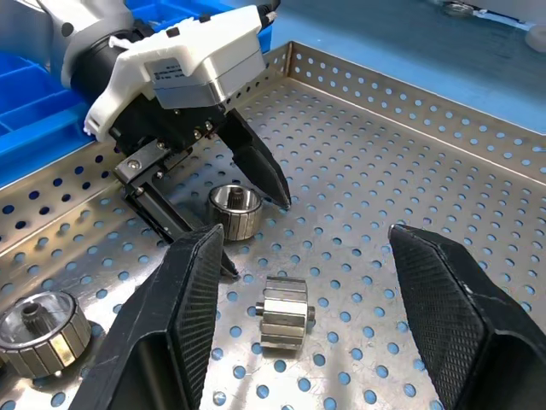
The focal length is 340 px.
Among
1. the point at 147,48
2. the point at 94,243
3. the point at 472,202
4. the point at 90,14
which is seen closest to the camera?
the point at 147,48

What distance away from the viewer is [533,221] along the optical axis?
25.4 cm

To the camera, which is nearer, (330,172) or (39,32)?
(39,32)

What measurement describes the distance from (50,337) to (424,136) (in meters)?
0.33

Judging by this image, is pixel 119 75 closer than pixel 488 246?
Yes

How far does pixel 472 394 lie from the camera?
0.207ft

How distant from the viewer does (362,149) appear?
0.987 feet

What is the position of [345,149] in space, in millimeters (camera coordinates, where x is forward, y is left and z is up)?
(297, -67, 52)

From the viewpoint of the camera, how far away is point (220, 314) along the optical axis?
186mm

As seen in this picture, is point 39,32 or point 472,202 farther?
point 472,202

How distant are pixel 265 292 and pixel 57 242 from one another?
0.459ft

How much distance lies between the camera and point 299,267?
0.694ft

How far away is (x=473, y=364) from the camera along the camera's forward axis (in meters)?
0.06

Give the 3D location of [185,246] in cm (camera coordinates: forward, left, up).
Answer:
(8.1, 2.0, -0.9)

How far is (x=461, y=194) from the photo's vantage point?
27.0 centimetres

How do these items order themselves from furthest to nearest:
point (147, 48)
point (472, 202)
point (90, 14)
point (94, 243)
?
point (472, 202), point (94, 243), point (90, 14), point (147, 48)

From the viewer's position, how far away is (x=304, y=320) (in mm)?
160

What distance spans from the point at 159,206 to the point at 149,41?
8.6cm

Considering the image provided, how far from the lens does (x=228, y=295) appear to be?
0.19 m

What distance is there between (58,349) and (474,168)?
32.9 cm

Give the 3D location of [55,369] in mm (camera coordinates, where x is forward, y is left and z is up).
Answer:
(150, 98, -73)

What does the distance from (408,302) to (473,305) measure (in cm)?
3.1

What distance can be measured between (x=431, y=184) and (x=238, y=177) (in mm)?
158
